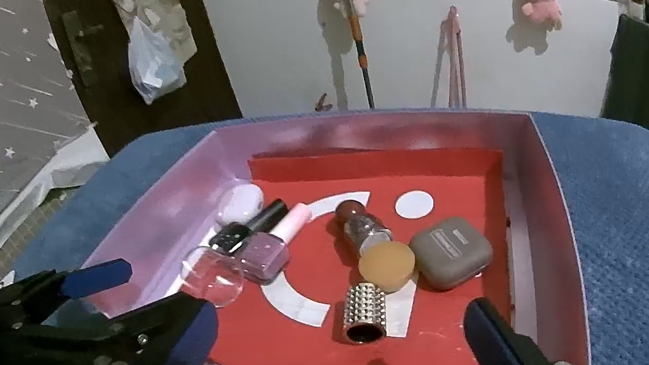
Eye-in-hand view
| depth reading for the perforated metal cylinder at 364,326 | 7.6 inches |
| object width the perforated metal cylinder at 364,326 | 1.0 inches |
| distance from camera to the amber round cap at 387,265 | 8.4 inches |
